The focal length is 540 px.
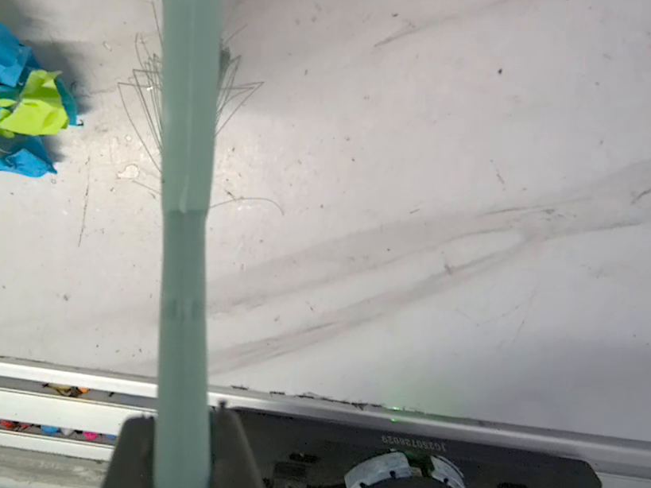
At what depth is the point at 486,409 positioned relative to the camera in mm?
325

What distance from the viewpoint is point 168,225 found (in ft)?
0.301

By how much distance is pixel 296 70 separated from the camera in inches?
8.42

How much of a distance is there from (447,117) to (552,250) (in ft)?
0.265

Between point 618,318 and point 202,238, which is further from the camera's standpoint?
point 618,318

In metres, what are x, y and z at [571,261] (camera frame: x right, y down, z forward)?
(0.104, 0.003, 0.285)

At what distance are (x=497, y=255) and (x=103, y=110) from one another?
186 mm

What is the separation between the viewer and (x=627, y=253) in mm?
288

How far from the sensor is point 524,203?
10.44 inches

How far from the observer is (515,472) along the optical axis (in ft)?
1.125

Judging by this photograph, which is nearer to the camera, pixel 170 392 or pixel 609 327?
pixel 170 392

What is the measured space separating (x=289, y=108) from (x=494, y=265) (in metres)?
0.119

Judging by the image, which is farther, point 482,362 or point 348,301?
point 482,362

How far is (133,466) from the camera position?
8.0 centimetres

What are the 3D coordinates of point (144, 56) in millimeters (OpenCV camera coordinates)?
(-71, -69, 198)

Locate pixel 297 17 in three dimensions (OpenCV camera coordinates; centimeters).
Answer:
(-1.0, -8.2, 20.3)

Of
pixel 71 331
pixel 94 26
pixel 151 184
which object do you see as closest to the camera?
pixel 94 26

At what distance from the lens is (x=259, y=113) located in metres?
0.220

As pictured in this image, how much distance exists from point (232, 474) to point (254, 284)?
182mm

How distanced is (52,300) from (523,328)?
226 millimetres

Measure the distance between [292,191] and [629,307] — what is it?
0.547 feet

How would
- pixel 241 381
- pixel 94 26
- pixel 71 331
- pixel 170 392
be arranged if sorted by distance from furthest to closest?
pixel 241 381, pixel 71 331, pixel 94 26, pixel 170 392

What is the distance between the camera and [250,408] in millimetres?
302
